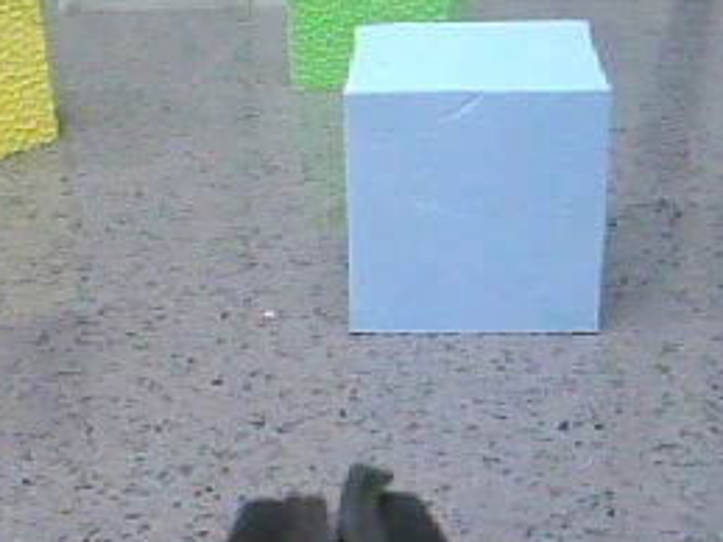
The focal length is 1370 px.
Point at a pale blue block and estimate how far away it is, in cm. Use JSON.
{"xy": [478, 121], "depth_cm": 30.6}
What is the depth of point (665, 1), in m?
0.609
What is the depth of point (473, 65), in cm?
32.0
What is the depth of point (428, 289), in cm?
32.5
